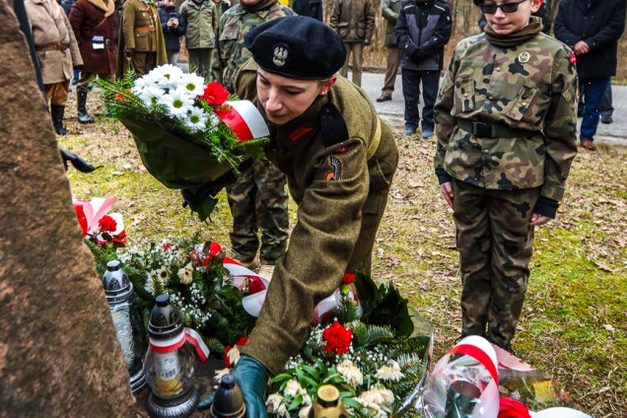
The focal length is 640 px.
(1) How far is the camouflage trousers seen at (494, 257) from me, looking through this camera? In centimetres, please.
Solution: 217.5
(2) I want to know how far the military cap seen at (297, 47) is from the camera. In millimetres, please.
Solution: 1499
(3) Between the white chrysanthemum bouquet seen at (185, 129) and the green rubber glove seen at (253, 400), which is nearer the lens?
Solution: green rubber glove
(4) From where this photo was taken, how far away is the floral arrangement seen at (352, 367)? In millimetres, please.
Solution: 1356
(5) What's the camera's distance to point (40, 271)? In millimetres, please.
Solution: 988
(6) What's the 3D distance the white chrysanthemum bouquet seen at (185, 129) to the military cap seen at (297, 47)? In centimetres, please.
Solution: 32.5
